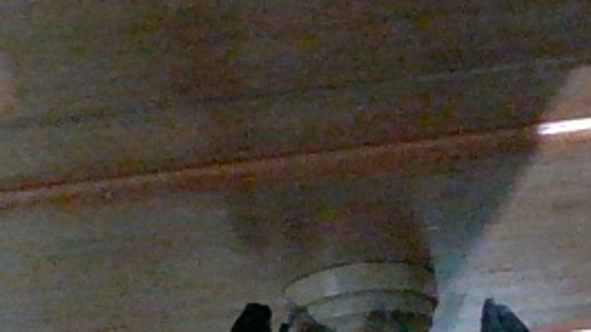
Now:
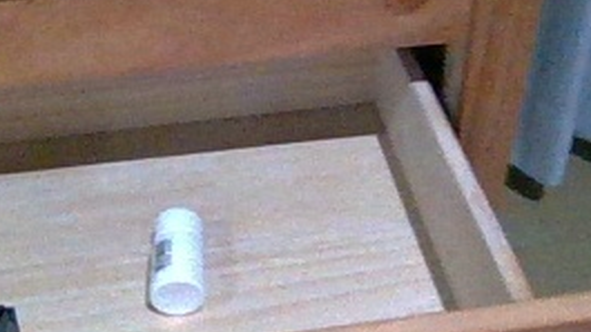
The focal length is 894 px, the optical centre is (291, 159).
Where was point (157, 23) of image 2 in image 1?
out of view
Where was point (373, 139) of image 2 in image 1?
out of view
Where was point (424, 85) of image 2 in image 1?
out of view
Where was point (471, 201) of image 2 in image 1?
out of view
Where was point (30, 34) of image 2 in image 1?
out of view
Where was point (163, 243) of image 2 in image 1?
out of view
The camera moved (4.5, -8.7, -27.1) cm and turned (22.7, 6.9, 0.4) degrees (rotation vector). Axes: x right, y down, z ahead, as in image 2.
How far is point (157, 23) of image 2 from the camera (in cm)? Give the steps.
In image 1: out of view, so can't triangulate
Estimated depth ≈ 44.2 cm
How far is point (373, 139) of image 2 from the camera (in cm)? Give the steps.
In image 1: out of view, so can't triangulate
Estimated depth ≈ 57.9 cm
